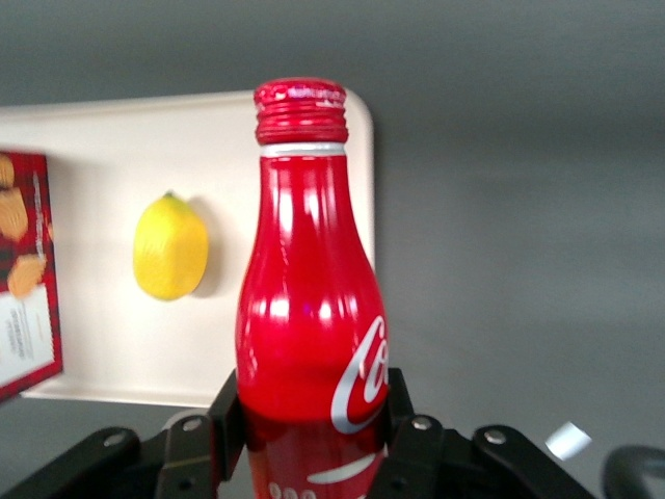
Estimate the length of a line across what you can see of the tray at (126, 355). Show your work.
Real span ≈ 27.2 cm
Opposite edges: (126, 100), (146, 402)
Apparent span = √((146 - 126)² + (402 - 100)²) = 303 px
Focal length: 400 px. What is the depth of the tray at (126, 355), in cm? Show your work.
Distance from the camera = focal length · real span / apparent span = 400 · 27.2 / 303 = 35.9 cm
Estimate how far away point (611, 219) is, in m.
0.29
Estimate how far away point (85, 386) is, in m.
0.38
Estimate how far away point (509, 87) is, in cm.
29.3
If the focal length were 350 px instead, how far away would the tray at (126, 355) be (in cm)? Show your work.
Distance from the camera = focal length · real span / apparent span = 350 · 27.2 / 303 = 31.4 cm
